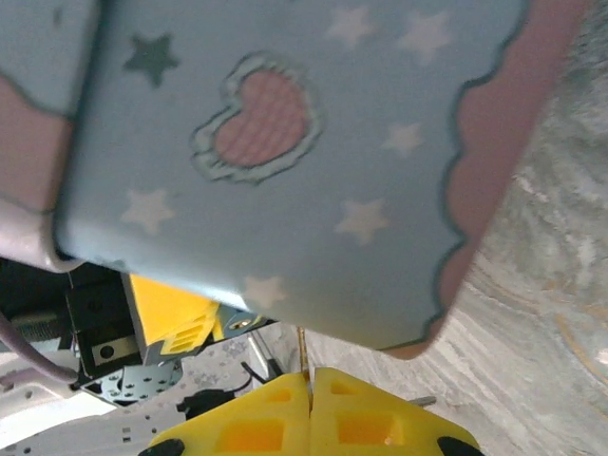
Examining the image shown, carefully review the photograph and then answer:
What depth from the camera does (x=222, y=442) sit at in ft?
0.22

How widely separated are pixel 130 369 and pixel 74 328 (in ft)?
0.40

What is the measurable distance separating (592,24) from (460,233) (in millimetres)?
105

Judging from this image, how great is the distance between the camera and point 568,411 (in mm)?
144

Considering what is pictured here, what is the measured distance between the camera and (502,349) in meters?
0.17

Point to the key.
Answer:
(302, 353)

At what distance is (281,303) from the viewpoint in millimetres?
63

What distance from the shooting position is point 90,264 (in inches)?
7.34

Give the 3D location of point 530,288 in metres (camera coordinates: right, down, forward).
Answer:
(0.085, 0.023, 0.153)

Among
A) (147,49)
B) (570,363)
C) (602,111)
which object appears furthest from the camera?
(570,363)

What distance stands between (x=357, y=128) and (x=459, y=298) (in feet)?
0.53

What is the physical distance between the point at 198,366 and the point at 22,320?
0.64 m

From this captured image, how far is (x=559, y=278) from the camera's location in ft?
0.46

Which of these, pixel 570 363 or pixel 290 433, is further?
pixel 570 363

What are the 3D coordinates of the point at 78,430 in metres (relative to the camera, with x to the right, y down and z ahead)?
(-0.236, 0.212, 0.424)

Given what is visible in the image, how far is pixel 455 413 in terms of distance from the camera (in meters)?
0.21

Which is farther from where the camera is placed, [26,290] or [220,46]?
[26,290]

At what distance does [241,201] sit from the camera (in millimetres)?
57
